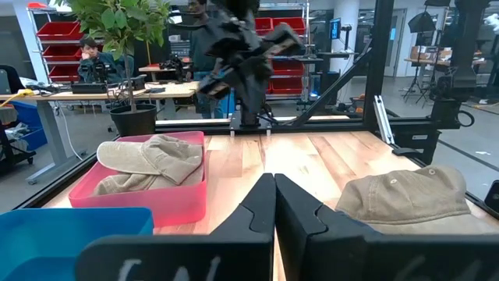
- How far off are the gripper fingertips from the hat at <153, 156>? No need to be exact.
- 35cm.
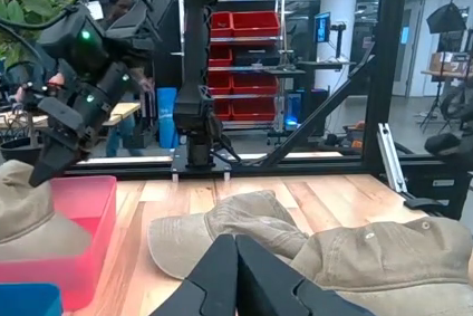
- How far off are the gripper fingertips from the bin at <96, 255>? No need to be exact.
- 31cm.
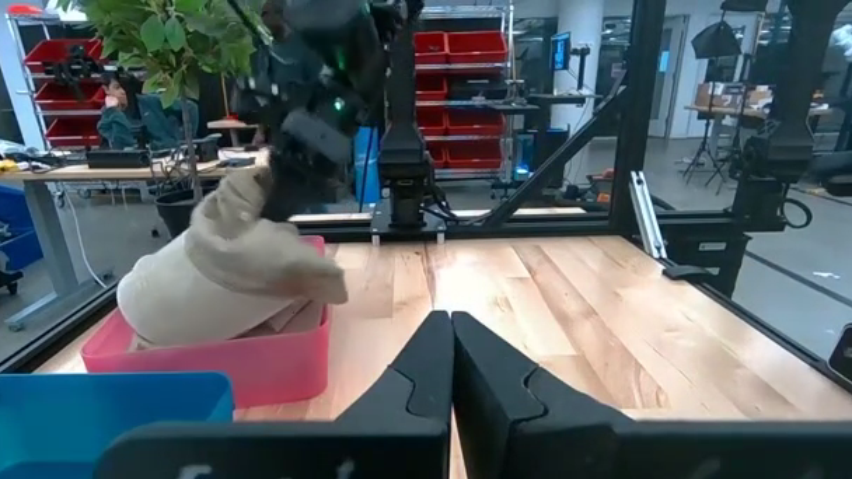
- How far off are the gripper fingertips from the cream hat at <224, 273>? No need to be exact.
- 31cm.
